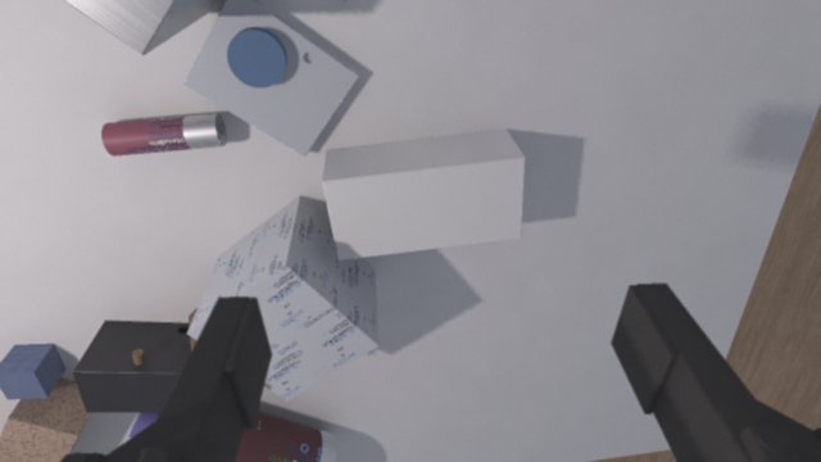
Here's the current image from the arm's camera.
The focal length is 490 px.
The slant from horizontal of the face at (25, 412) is 90°.
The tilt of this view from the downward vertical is 33°.
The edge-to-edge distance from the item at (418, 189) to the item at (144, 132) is 6.5 cm.
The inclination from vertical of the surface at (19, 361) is 0°.
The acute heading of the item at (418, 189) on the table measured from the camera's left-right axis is 5°.
